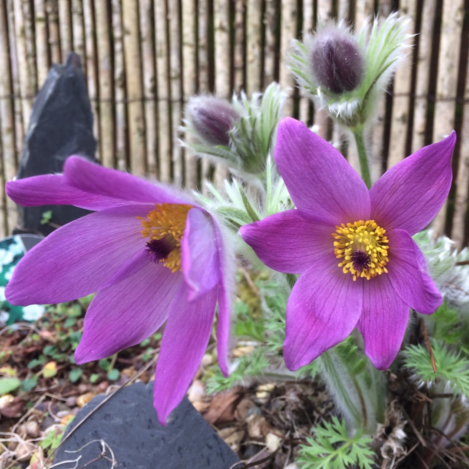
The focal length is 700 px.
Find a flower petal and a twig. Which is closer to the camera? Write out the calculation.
Flower petal: pixel (78, 257), depth ≈ 18.5 cm
Twig: pixel (102, 403), depth ≈ 23.2 cm
Compare the depths: 18.5 < 23.2
Closer to the camera: flower petal
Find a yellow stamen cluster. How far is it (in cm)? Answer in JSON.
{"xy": [167, 228], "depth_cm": 18.9}
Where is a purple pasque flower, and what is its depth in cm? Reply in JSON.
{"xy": [130, 269], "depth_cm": 18.9}
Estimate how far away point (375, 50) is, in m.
0.218
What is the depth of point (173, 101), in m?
0.473
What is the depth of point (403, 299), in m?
0.175
